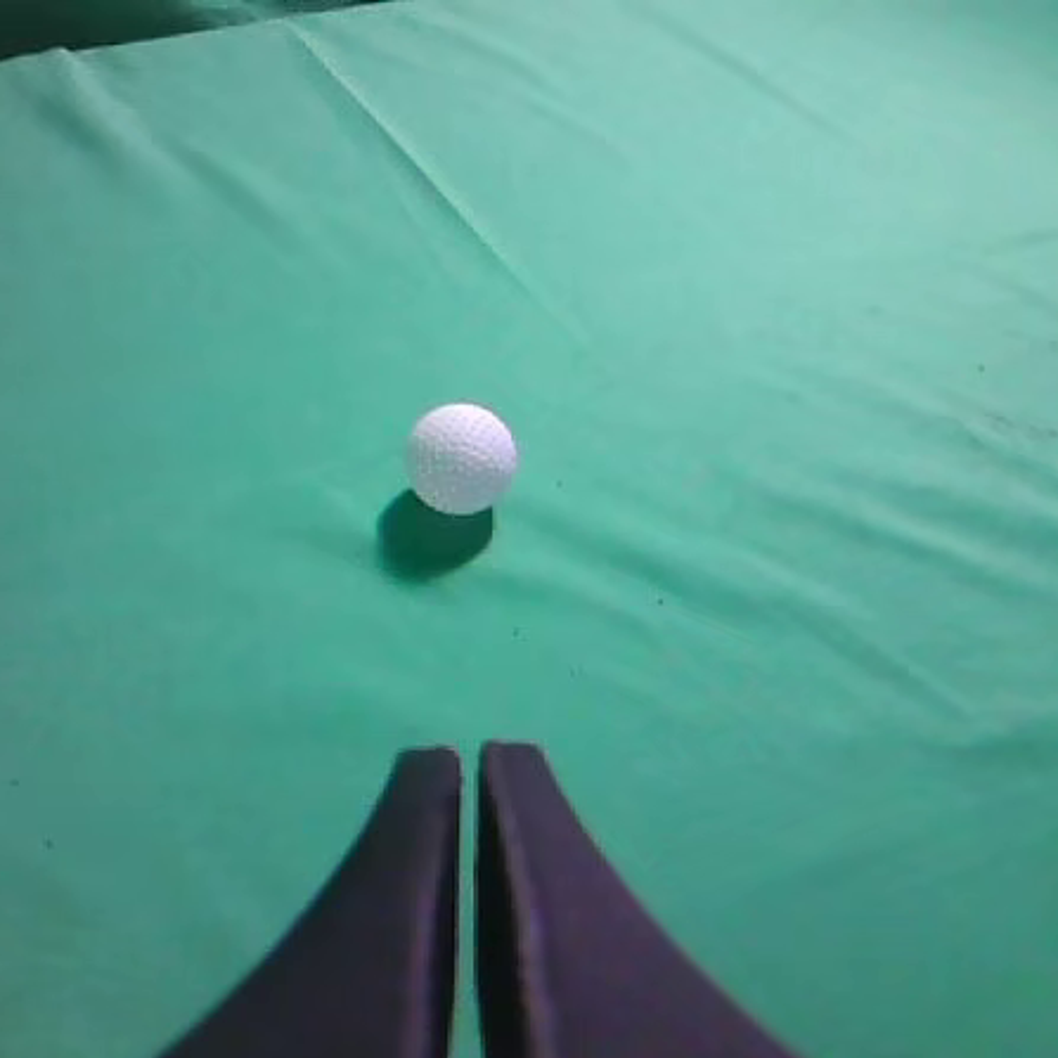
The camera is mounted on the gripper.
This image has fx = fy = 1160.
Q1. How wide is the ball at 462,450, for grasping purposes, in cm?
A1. About 3.8 cm

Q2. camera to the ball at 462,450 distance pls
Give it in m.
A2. About 0.402 m

